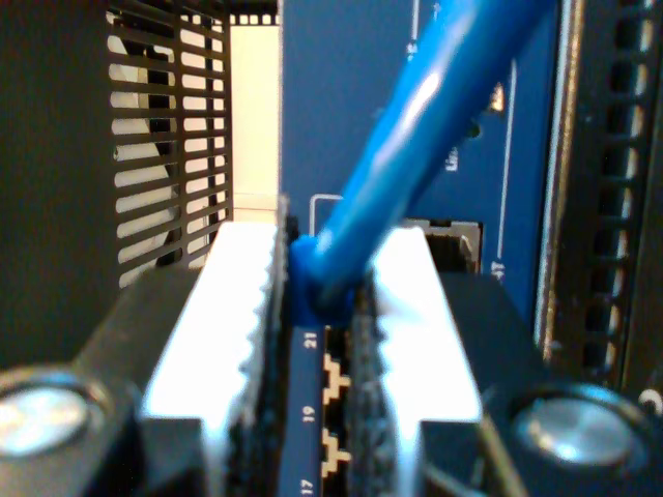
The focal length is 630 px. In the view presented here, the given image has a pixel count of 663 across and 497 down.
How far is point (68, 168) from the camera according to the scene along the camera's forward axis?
12.88 inches

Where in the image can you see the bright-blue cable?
(415, 136)

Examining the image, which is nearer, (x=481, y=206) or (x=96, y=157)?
(x=481, y=206)

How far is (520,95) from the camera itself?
101 mm

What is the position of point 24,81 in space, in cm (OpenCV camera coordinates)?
(-14.5, -7.6, 29.2)

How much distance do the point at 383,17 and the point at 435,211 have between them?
0.108 ft

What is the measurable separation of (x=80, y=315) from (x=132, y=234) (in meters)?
0.07

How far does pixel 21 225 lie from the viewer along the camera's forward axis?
11.68 inches

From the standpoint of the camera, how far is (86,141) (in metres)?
0.34

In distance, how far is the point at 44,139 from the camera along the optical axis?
308 mm

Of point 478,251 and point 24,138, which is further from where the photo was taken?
point 24,138

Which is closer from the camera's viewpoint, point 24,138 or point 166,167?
point 24,138

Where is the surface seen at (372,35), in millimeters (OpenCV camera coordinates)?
(5, -35, 104)

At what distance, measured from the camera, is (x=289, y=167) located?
0.11 m

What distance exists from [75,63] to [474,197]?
0.28m

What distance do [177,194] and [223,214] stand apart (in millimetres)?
96

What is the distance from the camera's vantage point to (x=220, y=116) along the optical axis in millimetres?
545

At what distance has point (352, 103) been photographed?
107 mm
